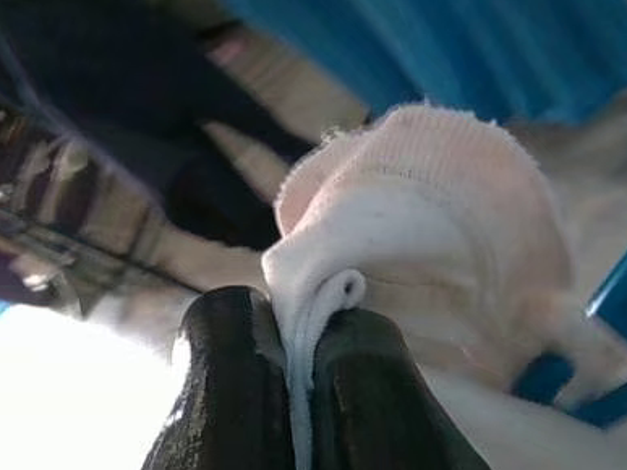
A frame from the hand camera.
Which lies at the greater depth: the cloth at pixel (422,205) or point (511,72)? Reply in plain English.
In this photo, of the cloth at pixel (422,205) and point (511,72), the more distant one is point (511,72).
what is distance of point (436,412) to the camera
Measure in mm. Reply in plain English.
Looking through the camera, point (436,412) is about 67 mm away.
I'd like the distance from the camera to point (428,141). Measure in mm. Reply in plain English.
Point (428,141) lies at roughly 110 mm from the camera.
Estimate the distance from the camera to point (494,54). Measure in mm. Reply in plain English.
The distance between the camera and point (494,54) comes out to 922 mm.
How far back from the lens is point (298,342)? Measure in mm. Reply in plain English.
The depth at point (298,342) is 82 mm.
